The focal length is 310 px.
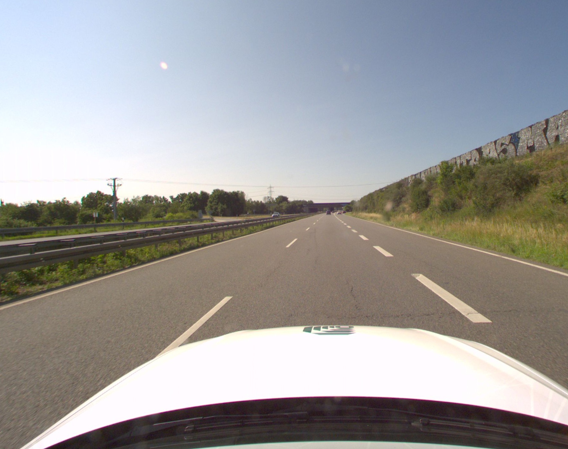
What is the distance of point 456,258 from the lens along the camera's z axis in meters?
9.08

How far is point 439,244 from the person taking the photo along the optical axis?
12.7 m

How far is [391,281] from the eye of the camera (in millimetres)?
6438

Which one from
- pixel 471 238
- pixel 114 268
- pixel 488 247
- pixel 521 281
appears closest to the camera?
pixel 521 281

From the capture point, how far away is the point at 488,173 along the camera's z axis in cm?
1815

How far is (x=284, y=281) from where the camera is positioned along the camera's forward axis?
6868 millimetres

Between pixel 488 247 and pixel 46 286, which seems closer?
pixel 46 286

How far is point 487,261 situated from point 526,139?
1916 cm

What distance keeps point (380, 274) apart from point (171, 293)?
4.53 m

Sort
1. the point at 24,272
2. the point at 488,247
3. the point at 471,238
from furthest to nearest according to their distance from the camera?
the point at 471,238 > the point at 488,247 > the point at 24,272

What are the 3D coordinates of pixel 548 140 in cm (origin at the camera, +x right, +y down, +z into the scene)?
(1797, -561, 1861)

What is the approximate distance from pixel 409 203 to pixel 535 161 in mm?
18132

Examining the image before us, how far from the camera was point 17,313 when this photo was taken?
5.69 m

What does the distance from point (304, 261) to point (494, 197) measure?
50.1ft

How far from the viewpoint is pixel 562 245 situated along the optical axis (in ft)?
27.3

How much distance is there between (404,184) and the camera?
49858 millimetres

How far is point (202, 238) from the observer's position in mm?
19556

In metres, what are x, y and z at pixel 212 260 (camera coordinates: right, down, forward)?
(-2.25, 1.15, 10.72)

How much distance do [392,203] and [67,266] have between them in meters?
45.0

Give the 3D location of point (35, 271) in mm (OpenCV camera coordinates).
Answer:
(-6490, 1207, 9305)

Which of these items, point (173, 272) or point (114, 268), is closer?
point (173, 272)

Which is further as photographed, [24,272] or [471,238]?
[471,238]

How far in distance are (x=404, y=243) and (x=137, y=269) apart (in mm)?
10479
